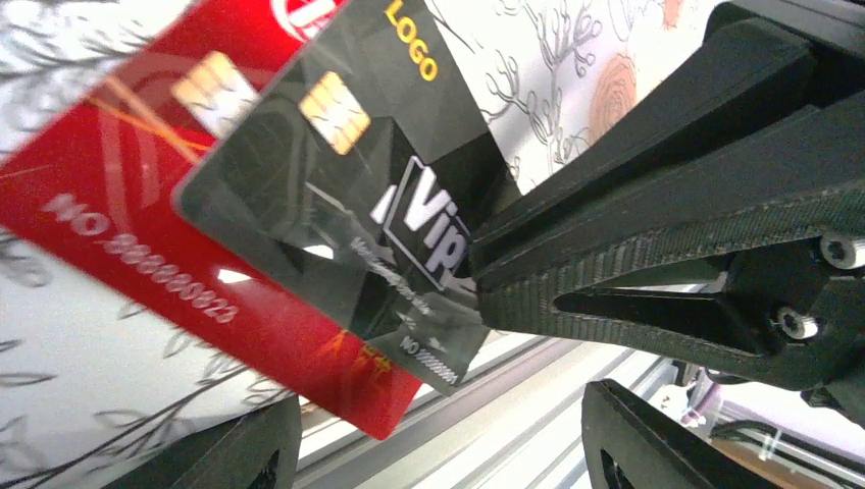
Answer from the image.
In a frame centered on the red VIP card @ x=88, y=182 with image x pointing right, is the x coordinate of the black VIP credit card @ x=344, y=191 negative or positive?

positive

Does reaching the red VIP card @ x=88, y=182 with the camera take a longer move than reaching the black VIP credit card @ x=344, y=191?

no

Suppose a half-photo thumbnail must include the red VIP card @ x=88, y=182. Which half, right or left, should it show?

left

